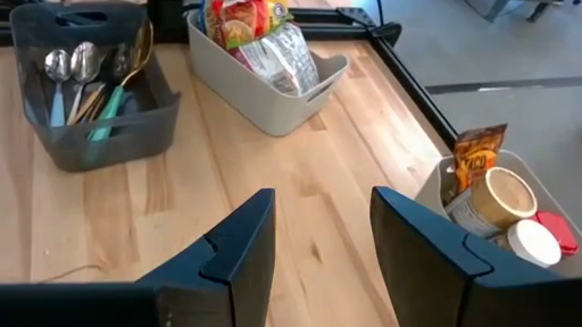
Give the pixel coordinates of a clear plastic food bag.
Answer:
(279, 57)

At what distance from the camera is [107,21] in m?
0.46

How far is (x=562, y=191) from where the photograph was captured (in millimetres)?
1898

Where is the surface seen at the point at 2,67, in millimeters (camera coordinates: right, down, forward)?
(-352, -117, 445)

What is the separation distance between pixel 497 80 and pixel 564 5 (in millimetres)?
2168

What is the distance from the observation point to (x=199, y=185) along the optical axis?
0.42 meters

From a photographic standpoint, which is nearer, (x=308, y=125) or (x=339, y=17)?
(x=308, y=125)

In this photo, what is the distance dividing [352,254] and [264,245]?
348mm

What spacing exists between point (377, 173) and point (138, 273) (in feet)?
1.01

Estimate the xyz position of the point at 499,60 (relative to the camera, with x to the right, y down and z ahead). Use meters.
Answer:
(1.508, -0.743, 2.600)

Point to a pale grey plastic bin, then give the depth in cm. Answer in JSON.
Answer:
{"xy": [264, 102], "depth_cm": 44.8}

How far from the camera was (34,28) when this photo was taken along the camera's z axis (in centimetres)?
42.2

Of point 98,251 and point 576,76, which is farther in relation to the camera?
point 576,76

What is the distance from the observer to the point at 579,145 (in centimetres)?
219.0

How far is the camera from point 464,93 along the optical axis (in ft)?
7.31

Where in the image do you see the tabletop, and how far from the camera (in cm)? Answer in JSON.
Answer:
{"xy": [309, 226], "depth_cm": 42.0}

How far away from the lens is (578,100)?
2.52m

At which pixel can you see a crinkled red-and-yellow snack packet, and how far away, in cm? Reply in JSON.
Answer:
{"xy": [243, 15], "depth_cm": 45.7}

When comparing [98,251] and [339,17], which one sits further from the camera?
[339,17]

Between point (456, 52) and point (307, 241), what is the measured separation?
8.352 feet

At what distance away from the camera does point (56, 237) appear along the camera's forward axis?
1.130 ft

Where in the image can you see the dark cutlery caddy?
(93,114)
